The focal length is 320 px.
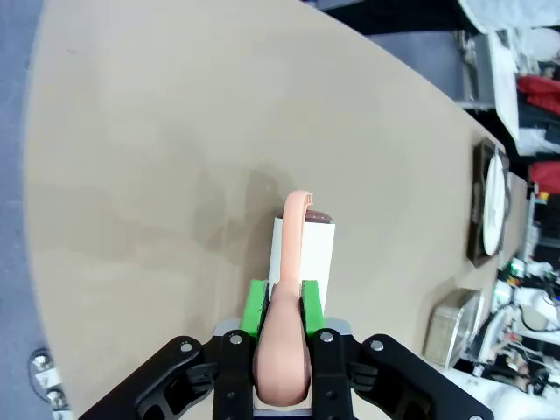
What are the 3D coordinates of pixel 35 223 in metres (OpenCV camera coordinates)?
(-0.129, 0.004, 0.133)

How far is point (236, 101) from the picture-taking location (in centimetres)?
20.7

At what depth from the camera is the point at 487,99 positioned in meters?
0.917

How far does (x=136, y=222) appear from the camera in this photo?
17.3 centimetres

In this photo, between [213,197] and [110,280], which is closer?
[110,280]

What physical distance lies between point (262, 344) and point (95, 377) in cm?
13.0

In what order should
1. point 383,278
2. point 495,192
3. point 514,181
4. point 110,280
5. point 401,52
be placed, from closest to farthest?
1. point 110,280
2. point 383,278
3. point 495,192
4. point 514,181
5. point 401,52

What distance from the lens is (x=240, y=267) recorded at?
0.225m

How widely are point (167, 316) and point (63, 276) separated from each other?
7.3 centimetres

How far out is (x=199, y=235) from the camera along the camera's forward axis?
20.2 centimetres

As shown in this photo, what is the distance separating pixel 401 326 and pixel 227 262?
1.037 feet

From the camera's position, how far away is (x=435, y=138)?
0.425 metres

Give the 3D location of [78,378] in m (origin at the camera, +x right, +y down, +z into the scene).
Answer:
(-0.125, 0.102, 0.152)

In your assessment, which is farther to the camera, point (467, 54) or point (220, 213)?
point (467, 54)

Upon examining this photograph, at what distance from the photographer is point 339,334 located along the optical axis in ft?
0.377

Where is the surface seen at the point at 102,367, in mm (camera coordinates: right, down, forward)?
(-111, 96, 163)

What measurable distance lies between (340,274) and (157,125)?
0.705 ft

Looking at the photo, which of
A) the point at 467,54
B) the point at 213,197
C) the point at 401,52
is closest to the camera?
the point at 213,197

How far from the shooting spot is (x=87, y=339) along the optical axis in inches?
6.16

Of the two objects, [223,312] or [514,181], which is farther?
[514,181]

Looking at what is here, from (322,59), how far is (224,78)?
0.344 ft

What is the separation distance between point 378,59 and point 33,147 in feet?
1.086

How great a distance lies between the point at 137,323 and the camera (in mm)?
178
